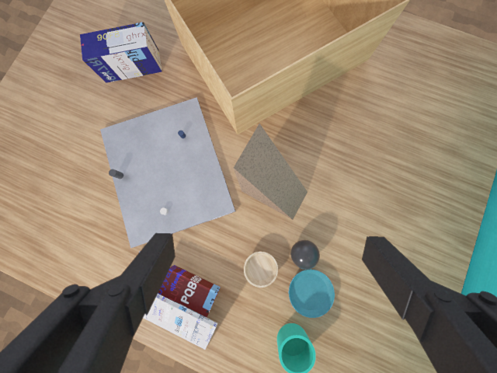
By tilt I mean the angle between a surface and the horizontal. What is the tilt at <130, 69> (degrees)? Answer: 90
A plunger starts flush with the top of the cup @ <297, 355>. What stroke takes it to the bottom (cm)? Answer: 3.8
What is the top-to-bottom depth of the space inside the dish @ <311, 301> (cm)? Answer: 0.9
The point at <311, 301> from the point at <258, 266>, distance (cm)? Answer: 9.6
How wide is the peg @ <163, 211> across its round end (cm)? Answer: 1.1
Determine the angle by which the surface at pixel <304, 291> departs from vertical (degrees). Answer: 90
